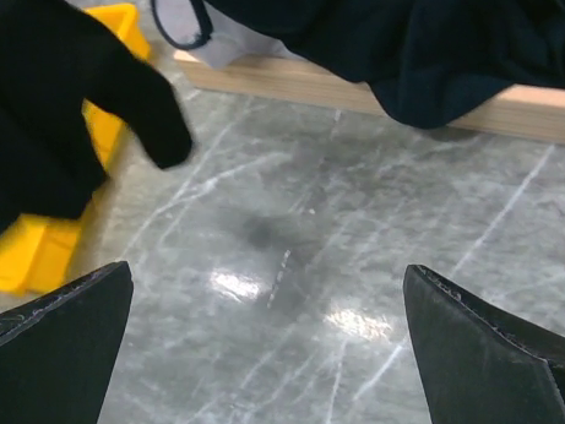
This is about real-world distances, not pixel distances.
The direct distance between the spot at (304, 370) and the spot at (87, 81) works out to 28 centimetres.
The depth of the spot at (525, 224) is 40 centimetres.
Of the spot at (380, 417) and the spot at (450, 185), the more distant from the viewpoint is the spot at (450, 185).
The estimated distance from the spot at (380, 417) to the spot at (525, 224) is 20 centimetres.
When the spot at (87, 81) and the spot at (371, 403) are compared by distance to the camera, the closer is the spot at (87, 81).
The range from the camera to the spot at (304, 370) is 40 centimetres.
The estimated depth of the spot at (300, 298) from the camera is 43 centimetres.
